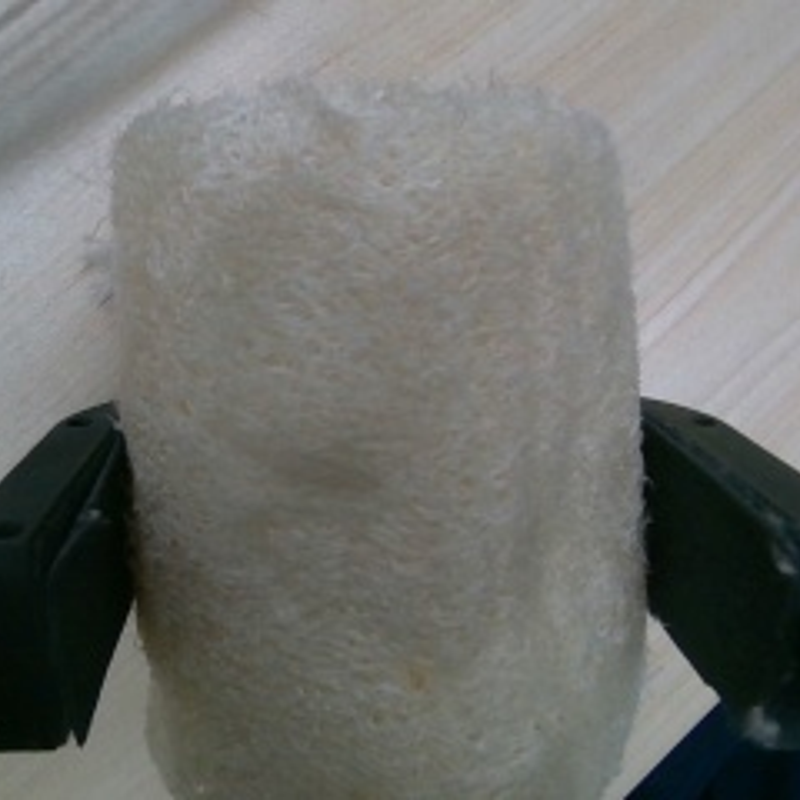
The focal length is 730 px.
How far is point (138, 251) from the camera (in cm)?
7.5
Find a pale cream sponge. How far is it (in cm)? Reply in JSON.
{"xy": [378, 391], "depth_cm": 6.8}
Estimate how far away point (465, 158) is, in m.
0.066
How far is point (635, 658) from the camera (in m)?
0.083
